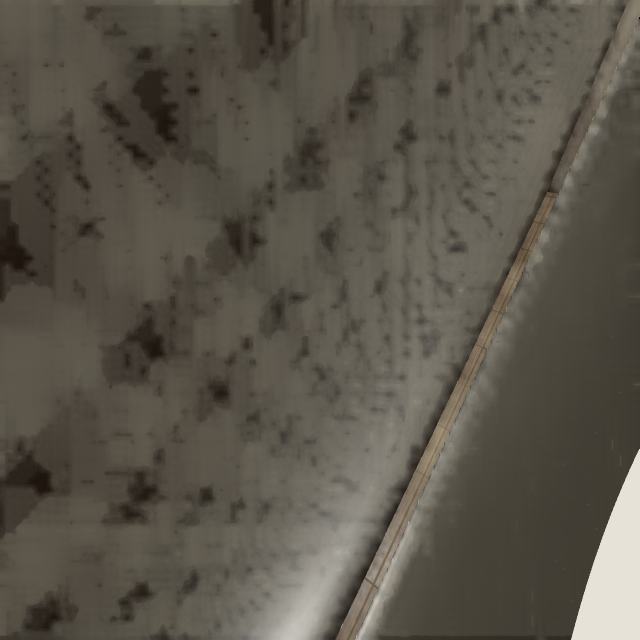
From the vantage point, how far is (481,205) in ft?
1.406

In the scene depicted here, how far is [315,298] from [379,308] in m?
0.096

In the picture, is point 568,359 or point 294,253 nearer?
point 568,359

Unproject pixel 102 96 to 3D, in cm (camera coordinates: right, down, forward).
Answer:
(-3.9, -4.0, 6.1)

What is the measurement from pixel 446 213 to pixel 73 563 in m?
0.316

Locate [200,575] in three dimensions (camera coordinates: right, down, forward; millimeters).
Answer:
(-59, 125, 166)

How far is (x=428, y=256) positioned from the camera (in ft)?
0.990

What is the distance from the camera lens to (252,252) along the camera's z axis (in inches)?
4.28

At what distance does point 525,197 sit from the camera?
1001 millimetres

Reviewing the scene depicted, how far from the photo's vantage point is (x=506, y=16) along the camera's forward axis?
229 mm

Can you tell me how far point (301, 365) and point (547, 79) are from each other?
0.591 meters

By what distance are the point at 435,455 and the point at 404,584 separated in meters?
2.087

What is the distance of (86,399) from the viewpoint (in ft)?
0.263

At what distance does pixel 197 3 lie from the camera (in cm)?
6.8

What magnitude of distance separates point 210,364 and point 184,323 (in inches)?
0.84

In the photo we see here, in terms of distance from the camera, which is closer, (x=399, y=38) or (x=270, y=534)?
(x=399, y=38)

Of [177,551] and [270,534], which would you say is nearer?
[177,551]

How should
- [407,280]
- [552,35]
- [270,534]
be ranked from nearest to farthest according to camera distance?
[270,534] < [407,280] < [552,35]

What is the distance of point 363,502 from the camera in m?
0.573

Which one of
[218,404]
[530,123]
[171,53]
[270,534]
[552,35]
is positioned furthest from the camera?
[530,123]

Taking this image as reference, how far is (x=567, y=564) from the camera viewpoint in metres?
0.015

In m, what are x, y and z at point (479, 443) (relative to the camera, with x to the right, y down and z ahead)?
(0.036, 0.028, 0.077)

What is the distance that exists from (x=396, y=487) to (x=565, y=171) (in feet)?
8.949
